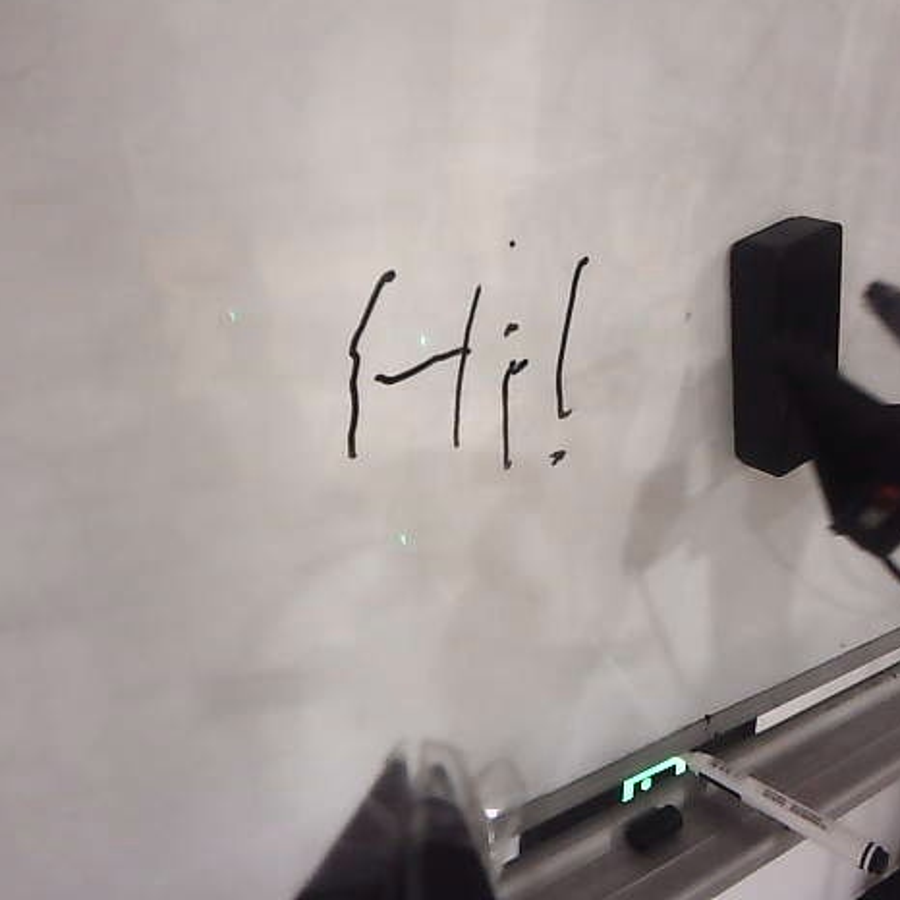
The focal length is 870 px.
Counting only the direction the gripper points, the black eraser at (781, 267) is ahead of the jaw tips by 32 cm.
Measured against the claw, the black eraser at (781, 267) lies right.
With respect to the gripper tips, the lateral displacement of the whiteboard at (163, 620) is 11 cm left.
